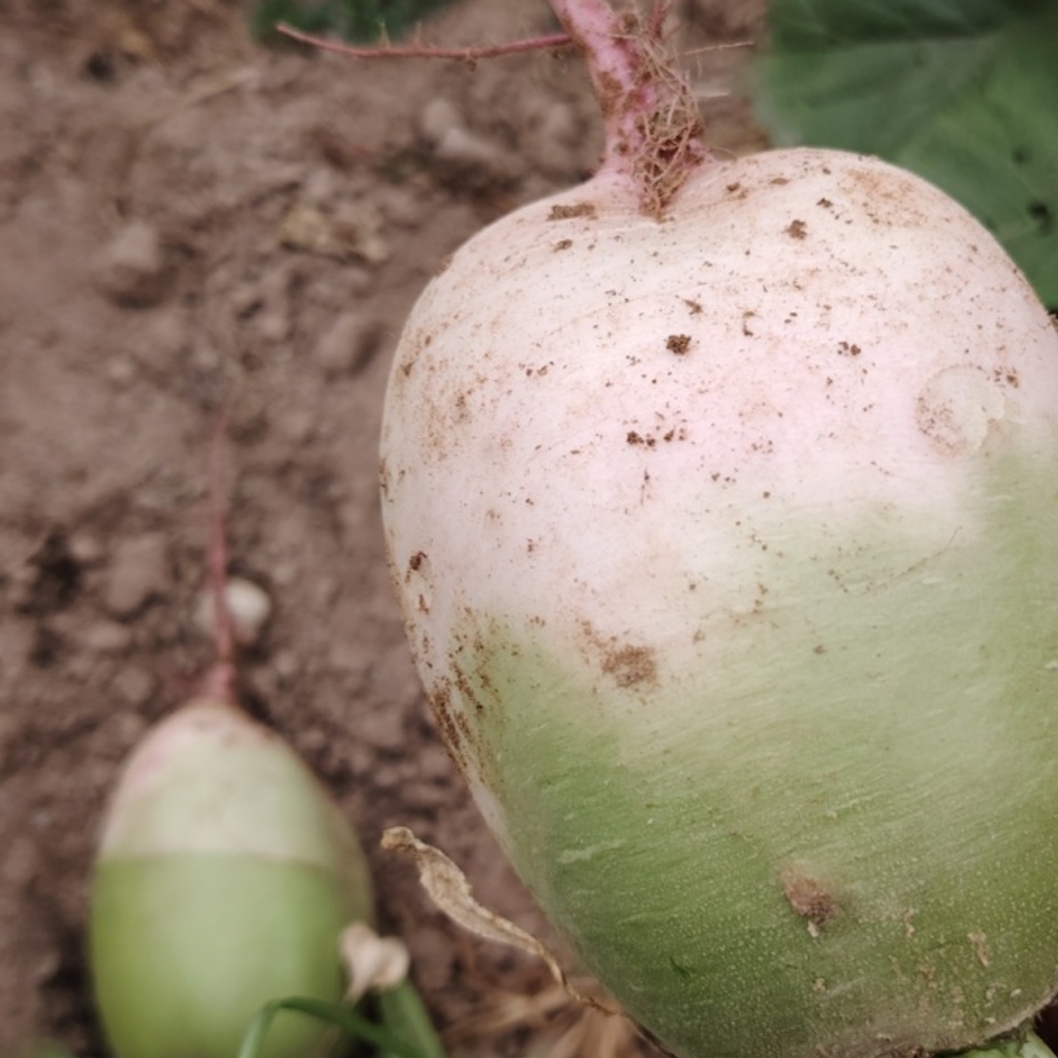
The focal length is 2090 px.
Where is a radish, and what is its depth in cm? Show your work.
Pixel: (771, 610)
Edge pixels: (618, 157), (930, 1049)
Size in pixels = √((930 - 618)² + (1049 - 157)²) = 945 px
Real size ≈ 12.3 cm
Depth = focal length · real size / size in pixels = 2090 · 12.3 / 945 = 27.2 cm
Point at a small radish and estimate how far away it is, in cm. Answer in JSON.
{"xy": [221, 899], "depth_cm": 39.4}
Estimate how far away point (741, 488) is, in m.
0.26
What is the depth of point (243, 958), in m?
0.39
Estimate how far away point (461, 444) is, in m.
0.28
